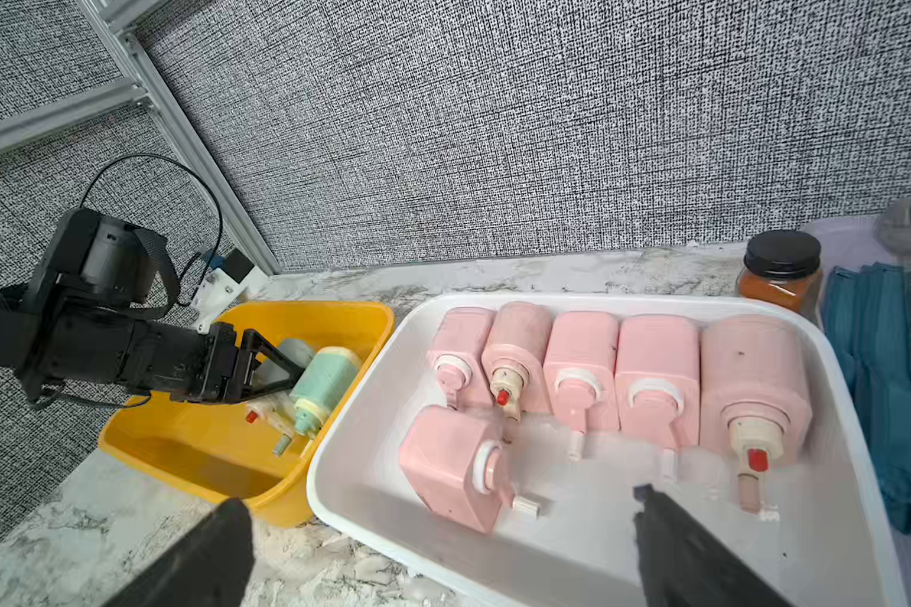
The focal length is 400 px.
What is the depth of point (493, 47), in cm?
50.0
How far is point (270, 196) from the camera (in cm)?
83.9
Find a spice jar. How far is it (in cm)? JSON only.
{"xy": [781, 277], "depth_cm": 29.1}
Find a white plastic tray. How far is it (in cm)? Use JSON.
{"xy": [552, 570], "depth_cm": 28.3}
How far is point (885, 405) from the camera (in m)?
0.26
